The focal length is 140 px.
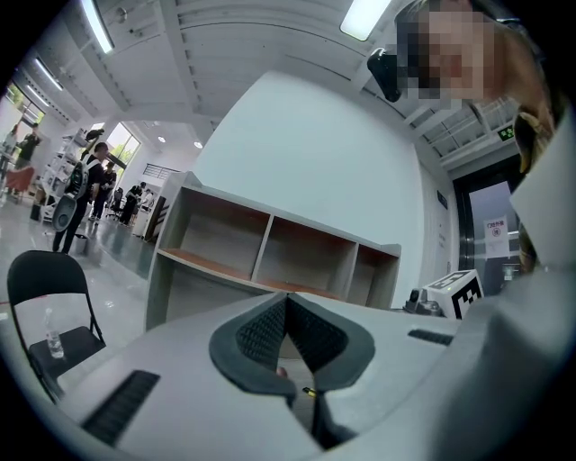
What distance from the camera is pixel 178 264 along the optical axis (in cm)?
43.0

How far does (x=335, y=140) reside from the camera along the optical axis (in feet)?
2.20

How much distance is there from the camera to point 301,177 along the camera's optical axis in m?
0.58

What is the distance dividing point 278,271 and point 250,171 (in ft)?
1.41

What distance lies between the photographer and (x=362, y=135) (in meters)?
0.74

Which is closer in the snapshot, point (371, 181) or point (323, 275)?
point (323, 275)

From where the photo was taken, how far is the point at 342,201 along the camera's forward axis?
615 mm

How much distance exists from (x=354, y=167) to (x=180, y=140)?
3608 mm

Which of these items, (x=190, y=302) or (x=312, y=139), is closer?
(x=190, y=302)

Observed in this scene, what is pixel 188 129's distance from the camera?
77.58 inches

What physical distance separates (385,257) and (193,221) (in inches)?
33.27

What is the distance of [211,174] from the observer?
0.50 metres

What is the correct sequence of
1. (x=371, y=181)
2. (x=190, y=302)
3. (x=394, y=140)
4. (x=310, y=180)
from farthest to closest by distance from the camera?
(x=394, y=140) > (x=371, y=181) > (x=310, y=180) > (x=190, y=302)

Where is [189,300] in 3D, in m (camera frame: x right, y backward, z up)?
(-0.382, -0.425, -0.284)

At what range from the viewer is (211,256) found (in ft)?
1.54

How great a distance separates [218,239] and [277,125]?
0.63 metres

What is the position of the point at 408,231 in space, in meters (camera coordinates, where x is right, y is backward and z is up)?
(0.781, -0.704, -0.025)

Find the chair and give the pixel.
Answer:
(40, 287)
